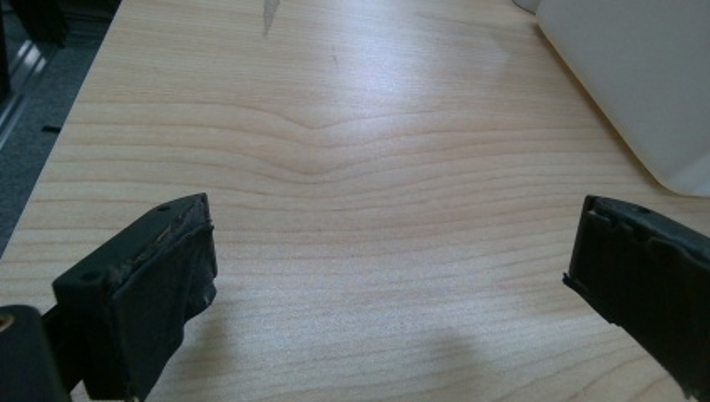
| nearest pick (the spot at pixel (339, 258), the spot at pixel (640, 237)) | the spot at pixel (640, 237) |
